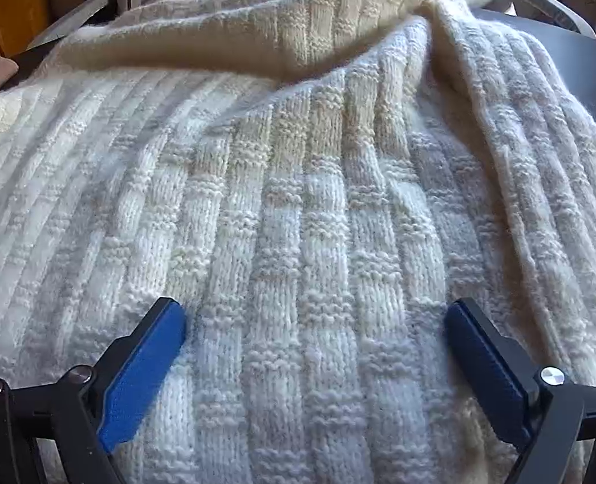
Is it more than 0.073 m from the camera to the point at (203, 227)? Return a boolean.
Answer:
true
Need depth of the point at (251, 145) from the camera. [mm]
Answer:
160 mm
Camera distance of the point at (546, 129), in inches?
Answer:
5.4 in
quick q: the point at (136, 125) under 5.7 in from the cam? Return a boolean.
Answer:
false
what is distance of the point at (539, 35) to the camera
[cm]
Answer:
33.0 cm
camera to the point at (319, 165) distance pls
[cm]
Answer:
15.5 cm
